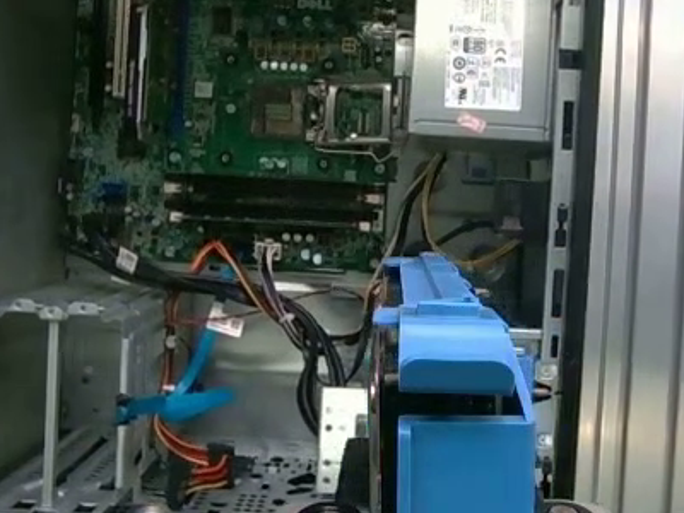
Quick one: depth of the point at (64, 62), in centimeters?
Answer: Maybe 50.3 cm.
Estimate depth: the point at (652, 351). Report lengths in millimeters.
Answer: Estimated at 536 mm.
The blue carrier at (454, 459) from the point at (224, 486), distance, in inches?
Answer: roughly 16.1 in
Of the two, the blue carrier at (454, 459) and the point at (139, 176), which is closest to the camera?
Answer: It's the blue carrier at (454, 459).
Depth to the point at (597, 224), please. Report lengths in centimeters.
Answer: Roughly 52.8 cm.
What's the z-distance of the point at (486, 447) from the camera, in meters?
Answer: Roughly 0.106 m from the viewpoint.
